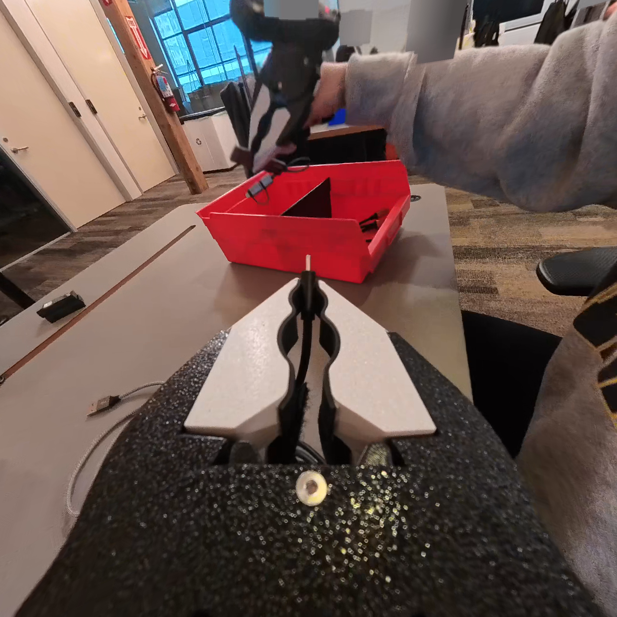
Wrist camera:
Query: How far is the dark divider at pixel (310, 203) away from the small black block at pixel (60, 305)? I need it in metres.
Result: It's about 0.469 metres.
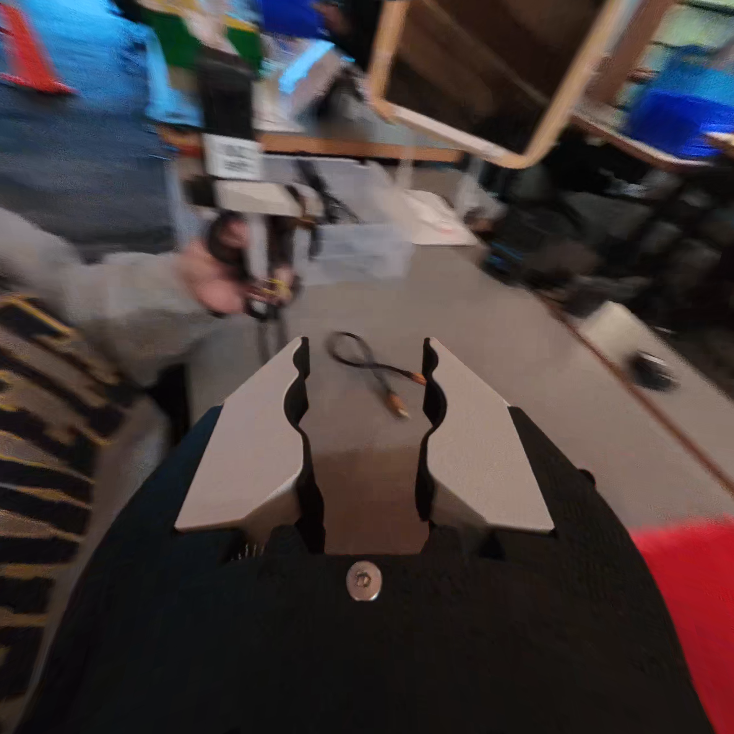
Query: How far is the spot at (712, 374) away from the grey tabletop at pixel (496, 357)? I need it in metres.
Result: It's about 2.104 metres.
